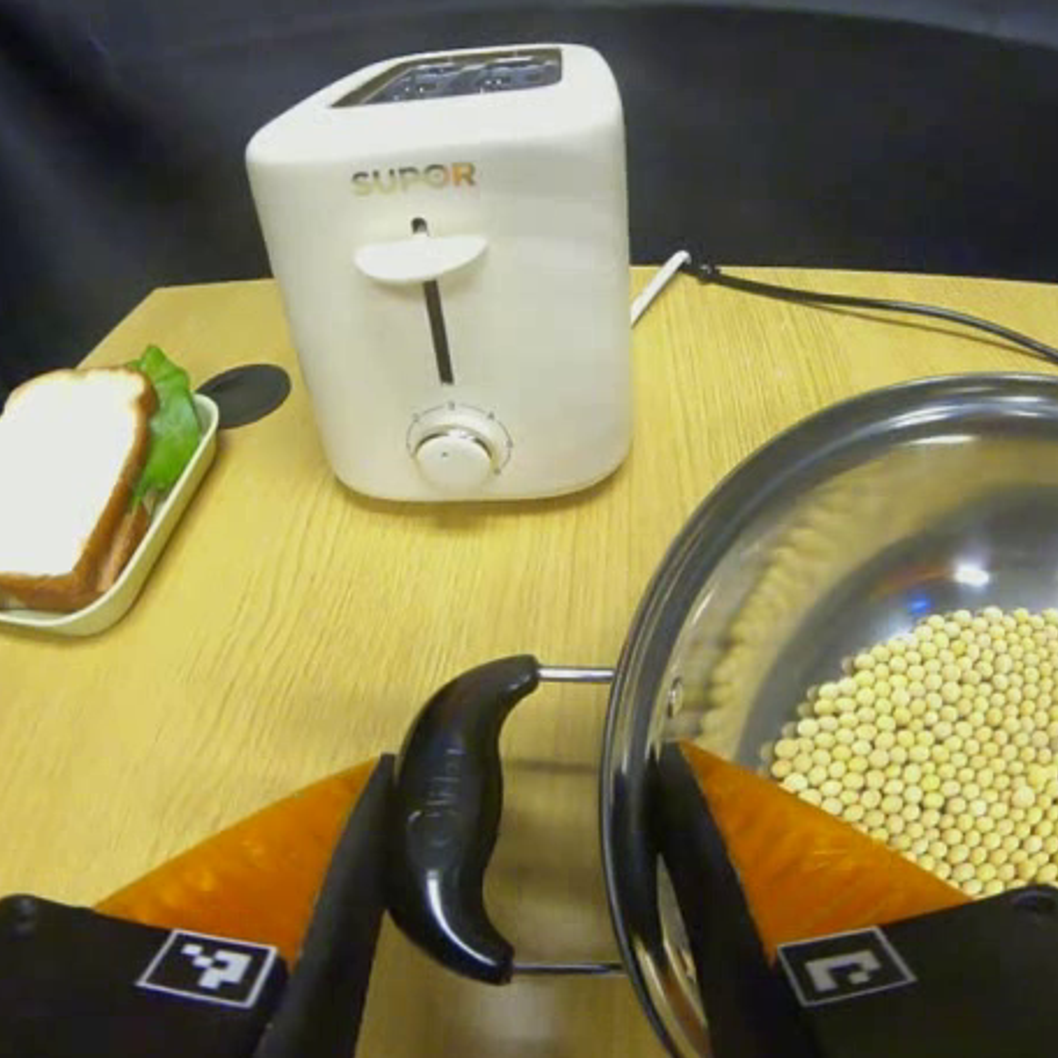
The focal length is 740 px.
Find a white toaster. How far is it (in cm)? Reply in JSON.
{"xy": [435, 177], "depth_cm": 19.0}
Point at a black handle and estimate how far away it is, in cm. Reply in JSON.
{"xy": [446, 785], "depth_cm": 12.4}
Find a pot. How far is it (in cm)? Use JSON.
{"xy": [961, 490], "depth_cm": 19.7}
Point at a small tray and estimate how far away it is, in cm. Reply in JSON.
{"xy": [105, 606], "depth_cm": 22.6}
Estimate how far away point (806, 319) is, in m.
0.394
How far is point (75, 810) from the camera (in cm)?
17.4
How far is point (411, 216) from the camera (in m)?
0.197
